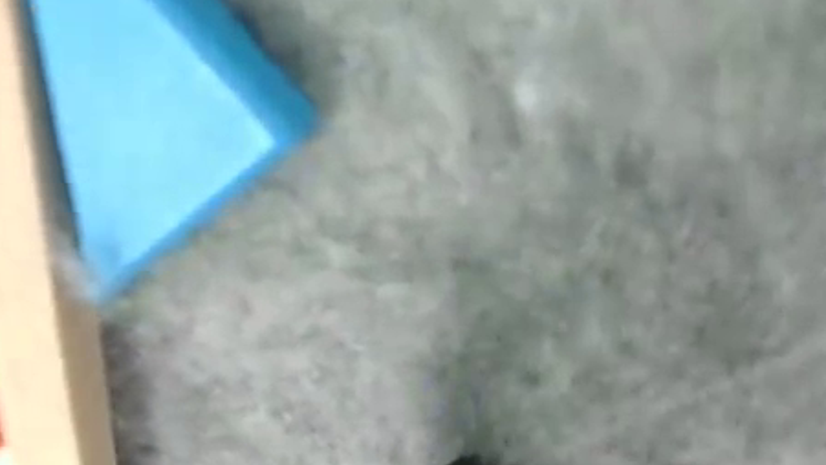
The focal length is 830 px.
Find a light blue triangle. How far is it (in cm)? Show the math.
Position in the image: (141, 92)
Edges: (51, 110), (273, 62)
Span in the image = √((273 - 51)² + (110 - 62)²) = 227 px
Physical span ≈ 2.2 cm
Distance = focal length · physical span / span in the image = 830 · 2.2 / 227 = 8.0 cm
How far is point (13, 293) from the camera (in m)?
0.093
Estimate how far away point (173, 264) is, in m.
0.102
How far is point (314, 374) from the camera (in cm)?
10.9
